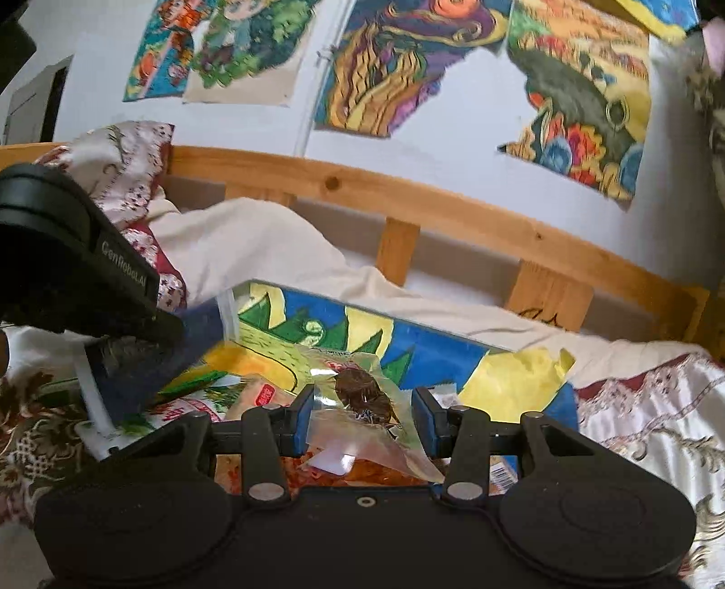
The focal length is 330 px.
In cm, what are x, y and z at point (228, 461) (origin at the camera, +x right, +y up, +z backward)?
(-7.0, -7.6, -15.1)

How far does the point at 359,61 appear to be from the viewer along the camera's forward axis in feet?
1.419

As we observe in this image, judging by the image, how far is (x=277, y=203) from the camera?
17.39 inches

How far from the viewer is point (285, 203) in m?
0.466

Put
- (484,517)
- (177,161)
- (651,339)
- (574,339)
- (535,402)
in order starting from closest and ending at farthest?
(484,517), (535,402), (574,339), (651,339), (177,161)

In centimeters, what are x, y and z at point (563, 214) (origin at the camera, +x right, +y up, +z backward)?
(29.7, 14.7, -43.4)

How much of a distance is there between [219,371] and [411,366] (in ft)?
0.589

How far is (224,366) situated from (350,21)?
0.559 m

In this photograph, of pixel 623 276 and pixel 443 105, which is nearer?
pixel 623 276

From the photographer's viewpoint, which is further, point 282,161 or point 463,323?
point 282,161

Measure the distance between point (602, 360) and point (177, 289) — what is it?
0.483 meters

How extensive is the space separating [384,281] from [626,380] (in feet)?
1.070

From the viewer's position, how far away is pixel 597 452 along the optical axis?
61mm

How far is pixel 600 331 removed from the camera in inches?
16.26

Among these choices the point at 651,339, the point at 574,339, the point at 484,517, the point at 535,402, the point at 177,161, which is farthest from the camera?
the point at 177,161

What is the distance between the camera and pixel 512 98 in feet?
1.315

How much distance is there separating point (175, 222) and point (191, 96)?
35.1 centimetres

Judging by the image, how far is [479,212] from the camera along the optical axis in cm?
40.3

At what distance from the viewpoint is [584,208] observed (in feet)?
1.380

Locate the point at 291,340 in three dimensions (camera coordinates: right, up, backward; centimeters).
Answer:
(-7.6, -2.8, -34.0)

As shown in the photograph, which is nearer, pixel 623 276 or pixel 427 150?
pixel 623 276

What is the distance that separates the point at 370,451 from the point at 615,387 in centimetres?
28.5

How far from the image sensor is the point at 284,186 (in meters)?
0.459
